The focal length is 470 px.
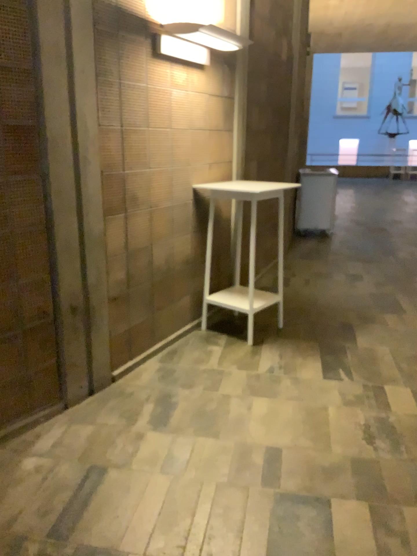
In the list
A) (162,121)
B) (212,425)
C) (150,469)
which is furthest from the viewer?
(162,121)

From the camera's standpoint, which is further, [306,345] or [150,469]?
[306,345]

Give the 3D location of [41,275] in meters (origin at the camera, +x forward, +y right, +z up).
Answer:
(2.42, -0.86, -0.02)

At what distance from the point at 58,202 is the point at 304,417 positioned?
5.83ft

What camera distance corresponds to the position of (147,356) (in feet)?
10.7

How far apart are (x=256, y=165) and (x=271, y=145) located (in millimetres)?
436

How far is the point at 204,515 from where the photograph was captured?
1.95 meters

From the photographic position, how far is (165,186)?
10.5ft

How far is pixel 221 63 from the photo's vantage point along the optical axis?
366cm

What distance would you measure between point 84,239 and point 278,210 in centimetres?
155

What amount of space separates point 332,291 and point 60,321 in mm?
2976

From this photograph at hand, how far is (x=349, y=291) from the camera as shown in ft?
15.5

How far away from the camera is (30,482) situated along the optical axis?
2111mm

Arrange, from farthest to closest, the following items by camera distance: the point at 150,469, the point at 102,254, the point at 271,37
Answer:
the point at 271,37 > the point at 102,254 > the point at 150,469

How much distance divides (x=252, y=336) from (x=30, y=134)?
2141 mm

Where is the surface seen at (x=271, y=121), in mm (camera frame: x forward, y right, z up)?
(4781, 655, 1542)

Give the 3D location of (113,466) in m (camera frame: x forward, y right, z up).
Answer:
(2.21, -0.45, -0.93)

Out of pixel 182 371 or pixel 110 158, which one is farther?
pixel 182 371

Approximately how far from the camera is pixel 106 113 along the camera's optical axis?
2.60 meters

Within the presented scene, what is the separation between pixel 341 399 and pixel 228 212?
1935mm

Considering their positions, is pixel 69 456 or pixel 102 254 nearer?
pixel 69 456

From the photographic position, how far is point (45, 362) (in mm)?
2539

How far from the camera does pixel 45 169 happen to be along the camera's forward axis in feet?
7.59
